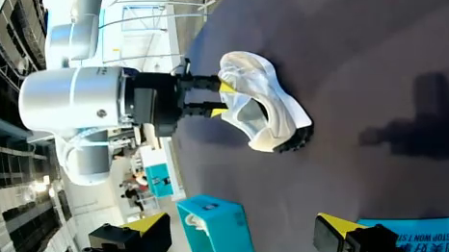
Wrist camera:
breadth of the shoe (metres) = 0.130
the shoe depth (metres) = 0.360
